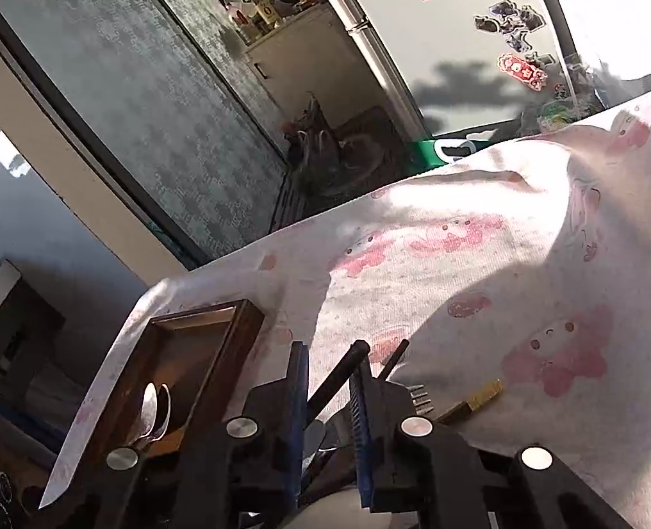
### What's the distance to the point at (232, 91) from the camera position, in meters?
1.701 m.

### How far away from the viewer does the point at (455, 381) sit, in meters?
0.222 m.

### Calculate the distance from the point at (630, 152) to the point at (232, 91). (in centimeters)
179.4 cm.

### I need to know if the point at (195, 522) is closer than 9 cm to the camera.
Yes.

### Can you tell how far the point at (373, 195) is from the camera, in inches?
16.3 in.

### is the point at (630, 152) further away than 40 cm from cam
No.

